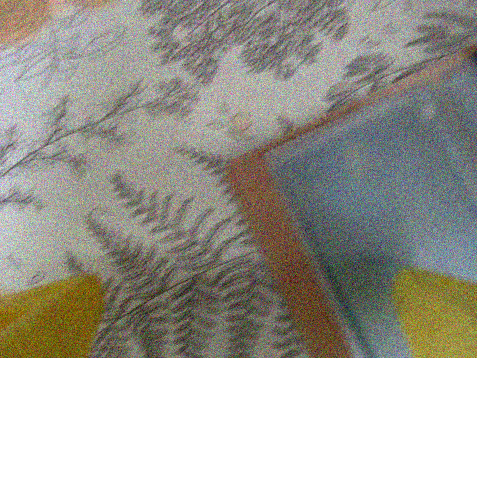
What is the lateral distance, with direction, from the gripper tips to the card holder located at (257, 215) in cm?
Right by 0.5 centimeters
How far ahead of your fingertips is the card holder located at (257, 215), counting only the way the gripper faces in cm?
2.7 centimeters
